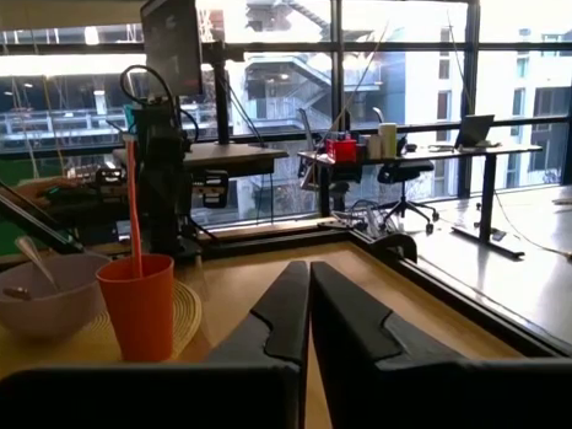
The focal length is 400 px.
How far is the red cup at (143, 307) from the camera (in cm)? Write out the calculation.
Real size ≈ 6.6 cm
Opposite edges: (107, 307), (172, 307)
Size in pixels = 172 - 107 = 65 px
Distance from the camera = focal length · real size / size in pixels = 400 · 6.6 / 65 = 40.6 cm
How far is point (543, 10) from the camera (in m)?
4.141
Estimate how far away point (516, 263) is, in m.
2.716
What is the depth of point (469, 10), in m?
3.925
